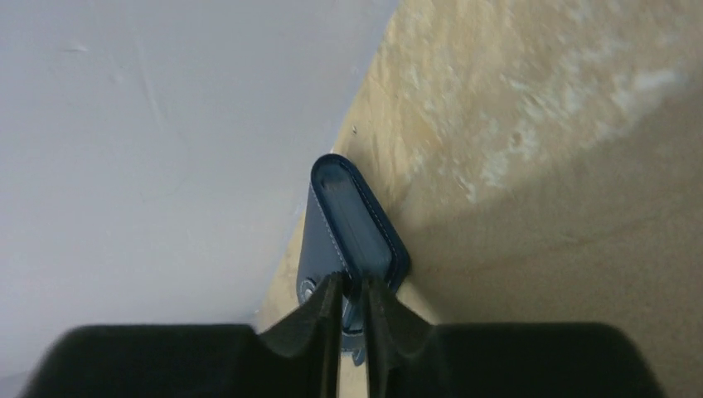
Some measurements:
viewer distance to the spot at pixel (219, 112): 16.7 centimeters
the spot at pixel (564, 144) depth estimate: 7.8 centimeters
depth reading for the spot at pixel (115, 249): 27.4 centimeters
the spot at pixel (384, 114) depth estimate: 14.7 centimeters
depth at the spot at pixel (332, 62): 15.5 centimeters
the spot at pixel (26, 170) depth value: 17.1 centimeters
